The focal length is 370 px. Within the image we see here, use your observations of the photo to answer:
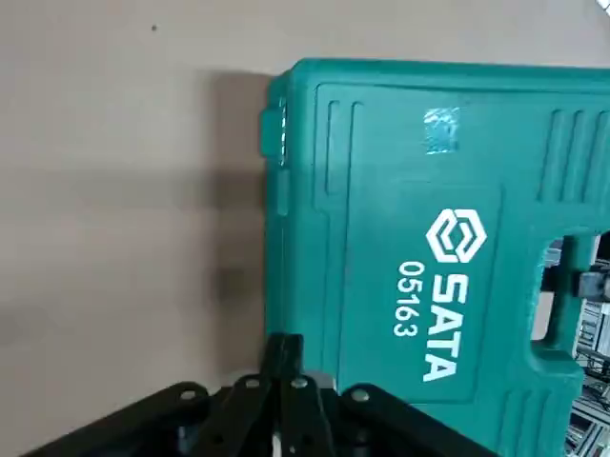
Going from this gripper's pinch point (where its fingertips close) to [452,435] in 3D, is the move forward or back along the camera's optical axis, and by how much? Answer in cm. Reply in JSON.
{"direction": "back", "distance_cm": 6.9}

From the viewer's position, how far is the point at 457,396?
0.219 metres

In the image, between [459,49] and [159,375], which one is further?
[459,49]

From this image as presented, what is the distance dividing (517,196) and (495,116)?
0.045m

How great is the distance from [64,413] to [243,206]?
7.92 inches

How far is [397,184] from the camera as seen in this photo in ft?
0.642

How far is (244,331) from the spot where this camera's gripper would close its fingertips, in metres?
0.201

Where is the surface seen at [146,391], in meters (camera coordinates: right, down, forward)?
(-0.129, 0.127, 0.296)

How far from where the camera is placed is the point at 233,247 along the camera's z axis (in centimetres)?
32.3

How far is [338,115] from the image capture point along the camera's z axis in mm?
185

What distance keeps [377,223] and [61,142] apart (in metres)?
0.201

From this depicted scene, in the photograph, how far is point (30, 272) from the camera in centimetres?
23.2

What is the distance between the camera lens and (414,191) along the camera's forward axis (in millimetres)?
196

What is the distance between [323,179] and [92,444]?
14.5cm

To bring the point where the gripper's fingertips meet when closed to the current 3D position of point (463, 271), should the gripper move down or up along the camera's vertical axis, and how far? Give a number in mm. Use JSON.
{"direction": "up", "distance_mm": 29}

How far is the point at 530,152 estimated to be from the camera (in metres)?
0.193

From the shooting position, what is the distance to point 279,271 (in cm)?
28.9

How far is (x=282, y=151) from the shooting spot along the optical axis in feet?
0.700

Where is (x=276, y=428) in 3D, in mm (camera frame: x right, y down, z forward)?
(-10, 64, 120)

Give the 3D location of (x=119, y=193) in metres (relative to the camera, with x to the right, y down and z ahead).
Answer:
(-0.130, -0.028, 0.257)

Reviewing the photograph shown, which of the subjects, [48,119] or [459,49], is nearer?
[48,119]

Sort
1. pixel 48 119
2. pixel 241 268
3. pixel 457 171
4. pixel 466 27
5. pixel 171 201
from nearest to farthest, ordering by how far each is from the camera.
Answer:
pixel 457 171, pixel 48 119, pixel 171 201, pixel 241 268, pixel 466 27

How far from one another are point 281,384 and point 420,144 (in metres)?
0.138

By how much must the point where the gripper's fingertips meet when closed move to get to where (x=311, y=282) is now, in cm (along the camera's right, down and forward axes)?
(1.1, -2.4, 4.4)

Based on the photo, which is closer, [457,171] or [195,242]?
[457,171]

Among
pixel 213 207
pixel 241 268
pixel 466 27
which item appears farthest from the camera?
pixel 466 27

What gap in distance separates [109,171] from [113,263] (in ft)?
0.212
